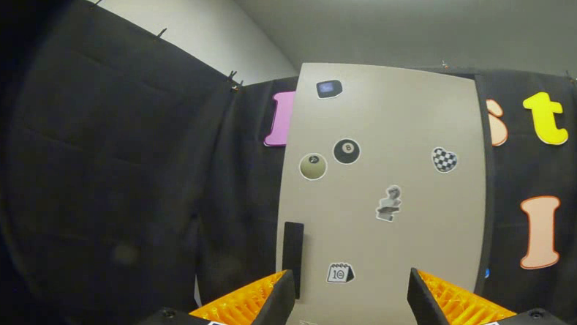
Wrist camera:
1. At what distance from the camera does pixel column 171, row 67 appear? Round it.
1.02 metres from the camera.
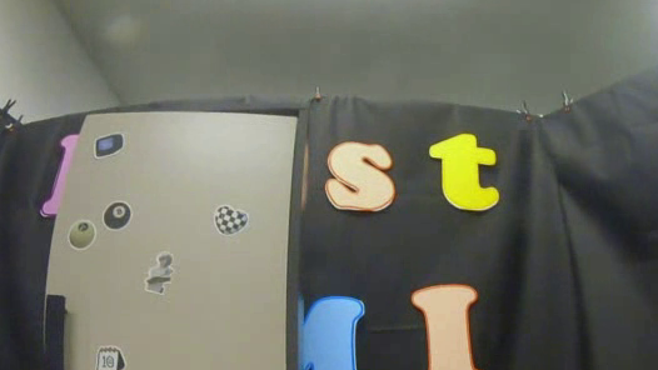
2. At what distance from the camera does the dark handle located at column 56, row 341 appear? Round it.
0.44 metres from the camera.
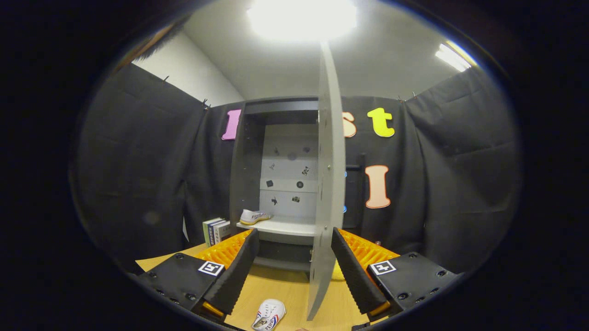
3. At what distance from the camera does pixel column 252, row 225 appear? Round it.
0.55 metres from the camera.
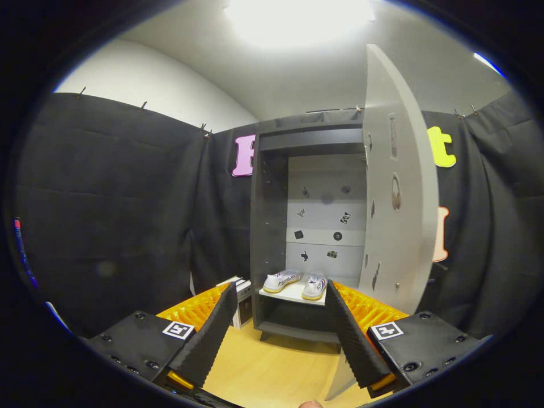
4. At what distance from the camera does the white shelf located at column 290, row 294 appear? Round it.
0.54 metres from the camera.
